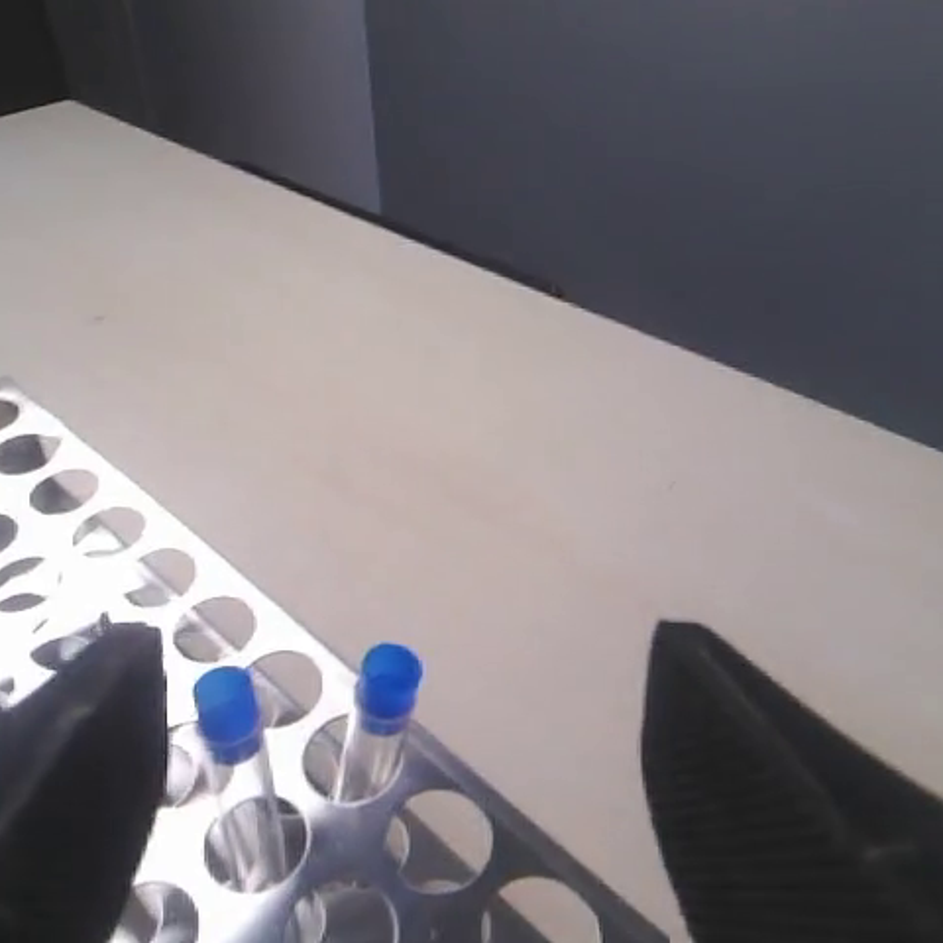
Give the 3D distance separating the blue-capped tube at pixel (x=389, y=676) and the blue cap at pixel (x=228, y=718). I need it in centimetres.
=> The distance is about 3 centimetres.
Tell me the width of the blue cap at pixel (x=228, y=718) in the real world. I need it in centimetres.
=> Looks like 1 centimetre.
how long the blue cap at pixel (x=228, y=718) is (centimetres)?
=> It's about 2 centimetres long.
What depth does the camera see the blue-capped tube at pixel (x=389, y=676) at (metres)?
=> I'd estimate 0.18 metres.
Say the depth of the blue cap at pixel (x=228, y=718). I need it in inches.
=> Roughly 7 inches from the viewpoint.
